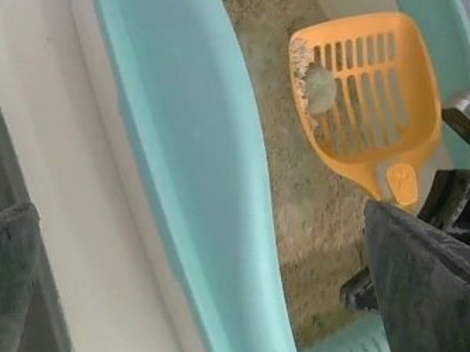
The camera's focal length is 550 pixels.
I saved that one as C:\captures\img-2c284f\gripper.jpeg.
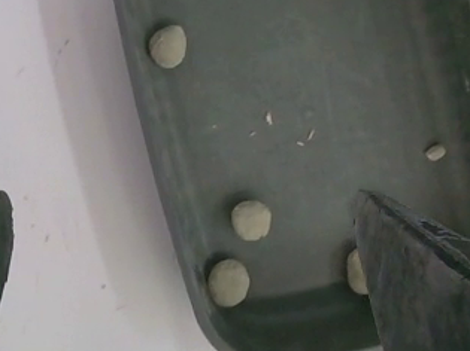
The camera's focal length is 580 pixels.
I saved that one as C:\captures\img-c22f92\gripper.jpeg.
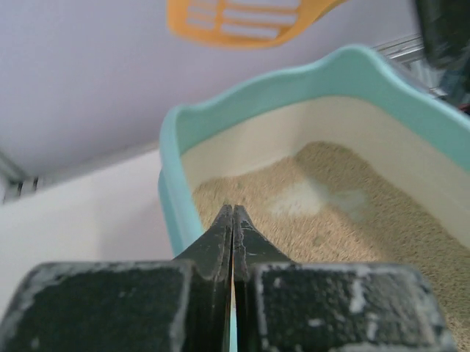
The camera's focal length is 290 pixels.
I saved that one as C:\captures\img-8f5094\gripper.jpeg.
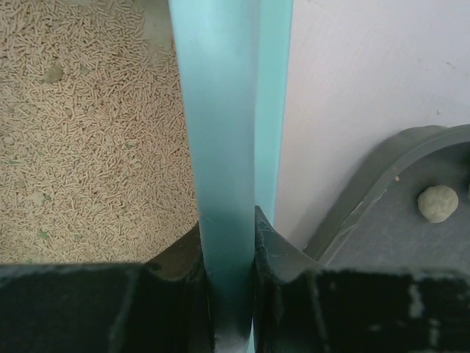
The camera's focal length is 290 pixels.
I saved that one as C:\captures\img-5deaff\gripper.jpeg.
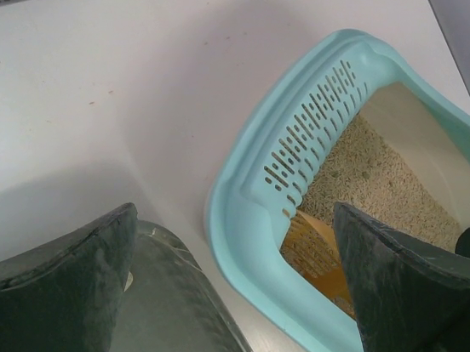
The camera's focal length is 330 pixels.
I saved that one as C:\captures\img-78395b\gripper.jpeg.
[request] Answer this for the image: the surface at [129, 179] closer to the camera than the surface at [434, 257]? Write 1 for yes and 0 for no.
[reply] 0
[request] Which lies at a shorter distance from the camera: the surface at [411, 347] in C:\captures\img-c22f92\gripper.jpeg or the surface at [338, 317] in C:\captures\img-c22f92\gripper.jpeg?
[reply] the surface at [411, 347] in C:\captures\img-c22f92\gripper.jpeg
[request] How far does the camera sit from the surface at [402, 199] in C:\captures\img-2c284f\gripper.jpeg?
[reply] about 40.3 cm
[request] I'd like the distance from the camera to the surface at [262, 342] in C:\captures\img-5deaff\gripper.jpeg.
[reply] about 7.5 cm
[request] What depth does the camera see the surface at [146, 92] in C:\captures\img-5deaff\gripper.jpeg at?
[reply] about 20.6 cm
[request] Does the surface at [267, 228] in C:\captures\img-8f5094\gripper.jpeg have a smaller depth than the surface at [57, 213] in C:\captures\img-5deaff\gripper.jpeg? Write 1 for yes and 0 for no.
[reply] 0
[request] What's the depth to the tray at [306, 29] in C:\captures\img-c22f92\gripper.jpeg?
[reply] about 47.2 cm
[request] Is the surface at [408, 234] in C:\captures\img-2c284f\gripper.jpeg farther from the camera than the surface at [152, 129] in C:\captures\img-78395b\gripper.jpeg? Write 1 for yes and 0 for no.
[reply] 0
